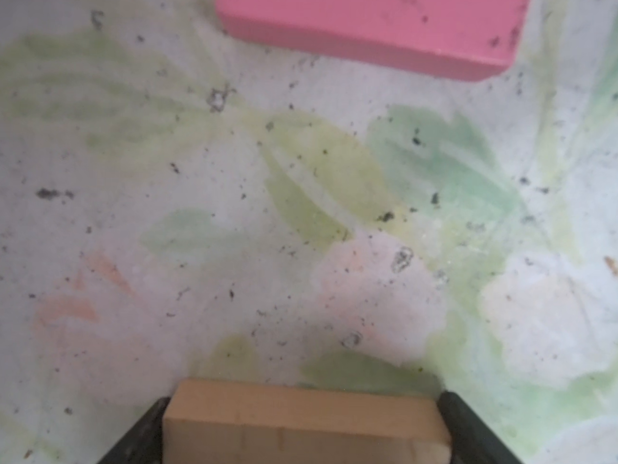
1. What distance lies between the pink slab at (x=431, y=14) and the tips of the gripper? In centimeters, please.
9.9 centimeters
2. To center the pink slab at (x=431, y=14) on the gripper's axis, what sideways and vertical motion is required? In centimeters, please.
right: 2.5 centimeters, up: 9.5 centimeters
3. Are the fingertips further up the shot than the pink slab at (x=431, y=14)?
no
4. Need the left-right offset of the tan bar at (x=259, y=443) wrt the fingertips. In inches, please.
left: 0.5 inches
